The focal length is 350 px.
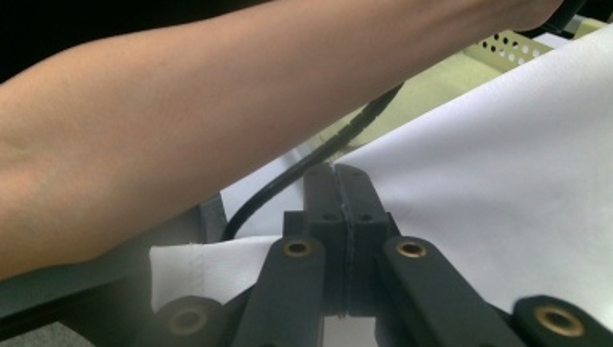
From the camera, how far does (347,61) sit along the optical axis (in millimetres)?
152

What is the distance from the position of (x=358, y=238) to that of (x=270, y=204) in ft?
0.856

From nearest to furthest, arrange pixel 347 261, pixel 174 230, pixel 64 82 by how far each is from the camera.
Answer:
1. pixel 347 261
2. pixel 64 82
3. pixel 174 230

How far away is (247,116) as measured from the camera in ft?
0.488

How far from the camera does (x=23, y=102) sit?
0.136 metres

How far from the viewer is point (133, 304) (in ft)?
0.942

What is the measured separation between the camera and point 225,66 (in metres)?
0.142

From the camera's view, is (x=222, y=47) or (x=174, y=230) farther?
(x=174, y=230)

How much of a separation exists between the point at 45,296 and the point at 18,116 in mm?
179

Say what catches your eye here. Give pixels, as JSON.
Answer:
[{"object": "white cloth", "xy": [523, 179]}]

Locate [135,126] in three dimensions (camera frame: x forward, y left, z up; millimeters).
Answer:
(142, 70, 20)

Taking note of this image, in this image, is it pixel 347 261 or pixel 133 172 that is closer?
pixel 347 261

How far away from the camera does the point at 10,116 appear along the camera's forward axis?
0.445 feet

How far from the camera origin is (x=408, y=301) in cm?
6.1

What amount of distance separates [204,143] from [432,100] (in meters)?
0.332

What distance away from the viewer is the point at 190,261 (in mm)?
145

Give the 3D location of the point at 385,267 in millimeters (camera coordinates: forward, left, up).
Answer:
(71, -16, -19)

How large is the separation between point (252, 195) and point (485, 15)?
9.76 inches
